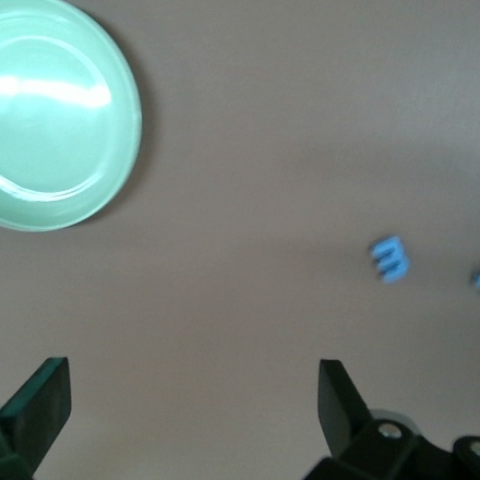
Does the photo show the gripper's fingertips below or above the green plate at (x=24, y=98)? below
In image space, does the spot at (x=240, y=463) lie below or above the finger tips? below
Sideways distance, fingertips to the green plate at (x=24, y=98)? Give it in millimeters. left by 166 mm
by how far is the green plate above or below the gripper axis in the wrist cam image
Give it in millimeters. up by 154 mm
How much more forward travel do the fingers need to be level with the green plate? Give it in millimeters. 226 mm
